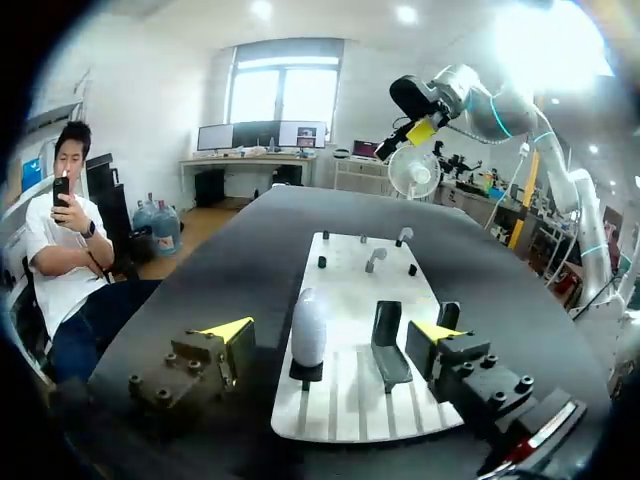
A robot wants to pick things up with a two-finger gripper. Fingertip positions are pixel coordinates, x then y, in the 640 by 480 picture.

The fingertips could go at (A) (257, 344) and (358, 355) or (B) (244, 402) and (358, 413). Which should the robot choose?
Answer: A

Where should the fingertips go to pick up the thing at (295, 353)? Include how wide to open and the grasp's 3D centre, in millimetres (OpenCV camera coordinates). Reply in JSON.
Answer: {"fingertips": [[277, 338], [340, 343]], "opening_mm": 43, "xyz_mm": [-14, 66, 131]}

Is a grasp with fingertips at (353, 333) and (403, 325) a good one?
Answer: Yes

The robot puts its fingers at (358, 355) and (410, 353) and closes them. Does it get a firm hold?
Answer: Yes

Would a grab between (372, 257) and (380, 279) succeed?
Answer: Yes

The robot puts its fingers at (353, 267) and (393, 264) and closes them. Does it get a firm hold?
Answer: Yes

